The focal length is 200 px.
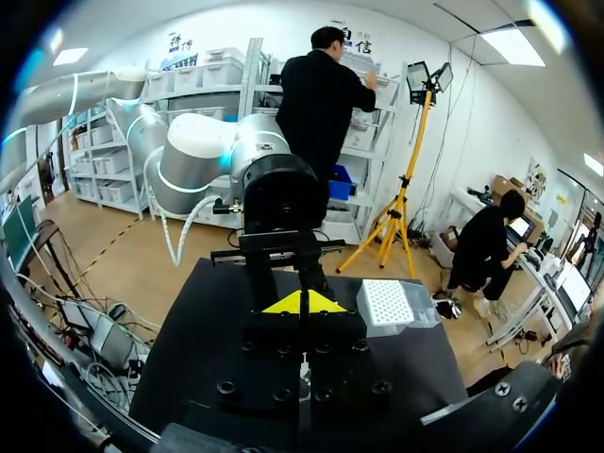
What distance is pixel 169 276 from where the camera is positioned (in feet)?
4.178

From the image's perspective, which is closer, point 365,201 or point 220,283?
point 220,283

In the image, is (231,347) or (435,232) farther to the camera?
(435,232)

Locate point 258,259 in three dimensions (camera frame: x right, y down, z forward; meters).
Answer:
(-0.043, 0.034, 0.173)

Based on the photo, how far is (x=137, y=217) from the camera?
1816 millimetres

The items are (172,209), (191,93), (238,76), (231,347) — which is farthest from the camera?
(238,76)

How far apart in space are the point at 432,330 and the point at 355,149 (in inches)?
53.66

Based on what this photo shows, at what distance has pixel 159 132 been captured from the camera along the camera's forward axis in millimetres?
284

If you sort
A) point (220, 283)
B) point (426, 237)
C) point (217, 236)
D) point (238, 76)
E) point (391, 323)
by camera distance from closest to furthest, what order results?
1. point (391, 323)
2. point (220, 283)
3. point (238, 76)
4. point (217, 236)
5. point (426, 237)

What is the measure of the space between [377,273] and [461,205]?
1211 mm

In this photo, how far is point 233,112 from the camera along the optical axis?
171.4 cm

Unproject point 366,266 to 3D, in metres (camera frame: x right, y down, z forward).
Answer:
(0.567, 0.423, 1.767)

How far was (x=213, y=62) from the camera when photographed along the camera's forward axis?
114.4cm

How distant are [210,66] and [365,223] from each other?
2058 mm

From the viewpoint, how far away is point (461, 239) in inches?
47.84

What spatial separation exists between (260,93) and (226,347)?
5.818 feet

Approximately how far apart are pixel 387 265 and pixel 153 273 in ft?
6.997

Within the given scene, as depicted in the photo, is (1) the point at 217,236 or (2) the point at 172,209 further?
(1) the point at 217,236

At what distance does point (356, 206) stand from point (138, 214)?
8.852 ft

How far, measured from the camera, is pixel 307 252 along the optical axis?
0.190 metres

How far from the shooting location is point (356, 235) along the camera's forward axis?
1.945 m

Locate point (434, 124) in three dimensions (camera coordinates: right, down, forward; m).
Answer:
(1.430, -1.078, 1.681)

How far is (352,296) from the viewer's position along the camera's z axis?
48.0 centimetres
